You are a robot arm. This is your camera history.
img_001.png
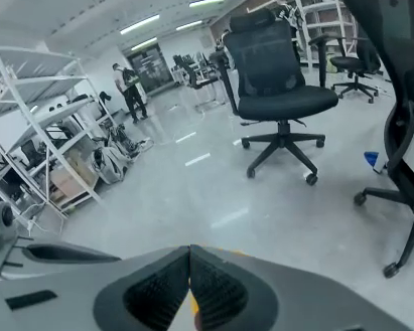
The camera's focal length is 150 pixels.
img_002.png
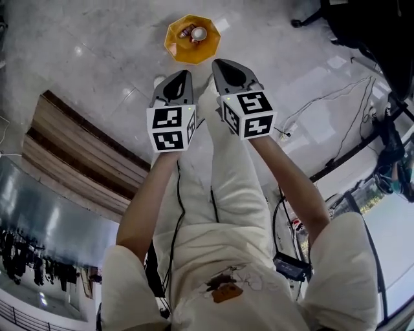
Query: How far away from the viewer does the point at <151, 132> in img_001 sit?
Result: 2.574 m
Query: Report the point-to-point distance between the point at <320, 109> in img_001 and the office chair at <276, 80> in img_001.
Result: 0.528 m
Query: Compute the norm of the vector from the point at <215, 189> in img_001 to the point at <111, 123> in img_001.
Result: 2.019 m
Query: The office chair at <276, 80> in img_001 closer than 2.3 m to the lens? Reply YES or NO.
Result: YES
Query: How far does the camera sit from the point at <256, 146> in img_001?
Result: 1.286 m
